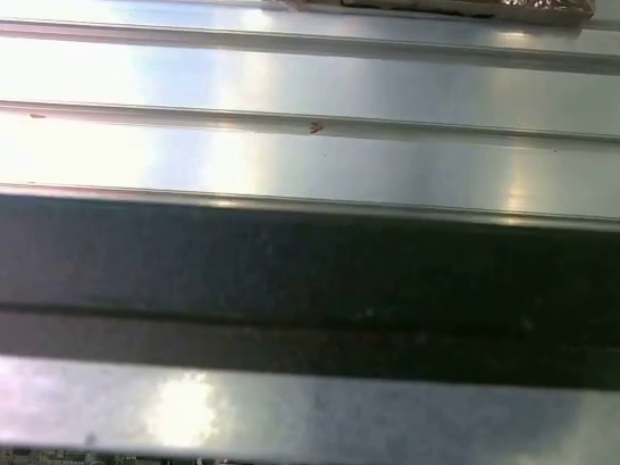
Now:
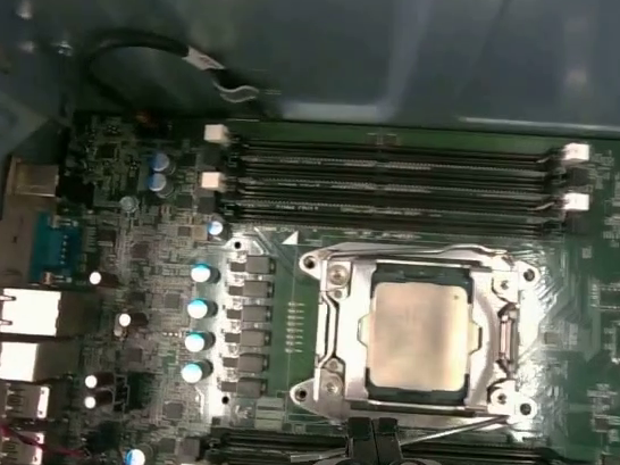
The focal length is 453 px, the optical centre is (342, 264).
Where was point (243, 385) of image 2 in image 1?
out of view
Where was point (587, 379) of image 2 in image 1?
out of view
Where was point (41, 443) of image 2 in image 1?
out of view
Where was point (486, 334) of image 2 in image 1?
out of view
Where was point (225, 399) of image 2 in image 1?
out of view
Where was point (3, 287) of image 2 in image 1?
out of view
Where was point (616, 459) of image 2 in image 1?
out of view
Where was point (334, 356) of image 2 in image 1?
out of view
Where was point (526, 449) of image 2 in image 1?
out of view
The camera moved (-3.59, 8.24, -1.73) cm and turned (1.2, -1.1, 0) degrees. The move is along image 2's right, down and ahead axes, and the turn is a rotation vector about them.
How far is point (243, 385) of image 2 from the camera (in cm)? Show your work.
Same point in image 1: out of view, so can't triangulate
Depth by eye ~ 18.4 cm
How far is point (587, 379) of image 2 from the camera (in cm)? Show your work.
Same point in image 1: out of view, so can't triangulate
Depth by eye ~ 18.9 cm
